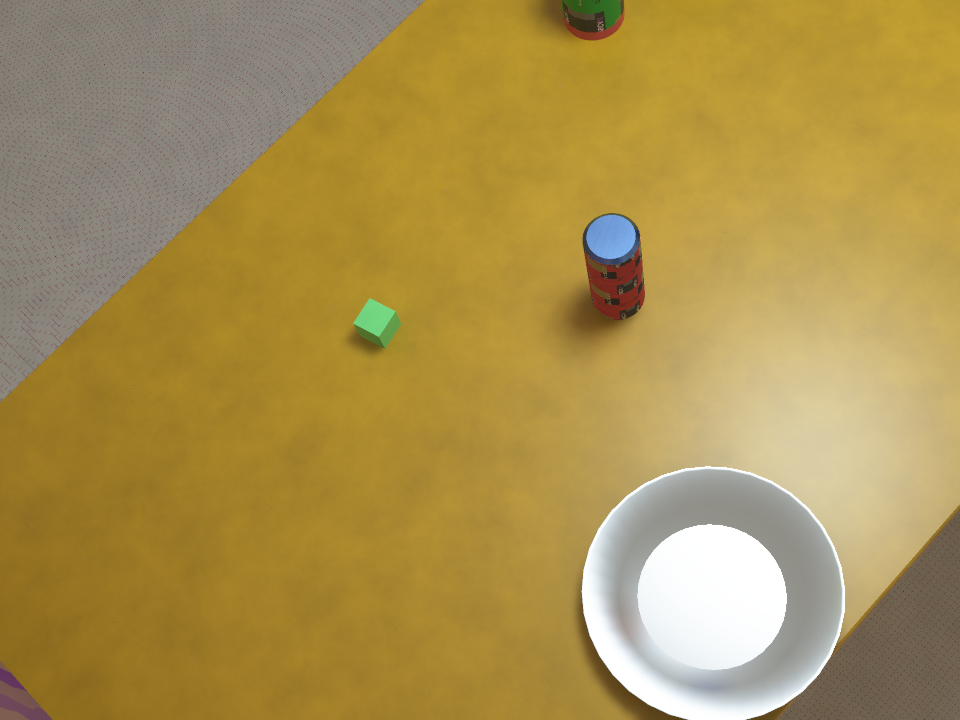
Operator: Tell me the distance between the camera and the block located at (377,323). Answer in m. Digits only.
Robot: 1.47
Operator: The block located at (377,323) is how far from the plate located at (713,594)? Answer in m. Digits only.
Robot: 0.42
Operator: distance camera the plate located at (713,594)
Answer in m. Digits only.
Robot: 1.35
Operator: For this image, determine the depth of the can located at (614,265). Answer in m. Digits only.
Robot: 1.35
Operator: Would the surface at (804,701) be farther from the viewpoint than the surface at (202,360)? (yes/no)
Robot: Yes.
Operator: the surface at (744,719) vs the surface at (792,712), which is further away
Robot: surface at (792,712)
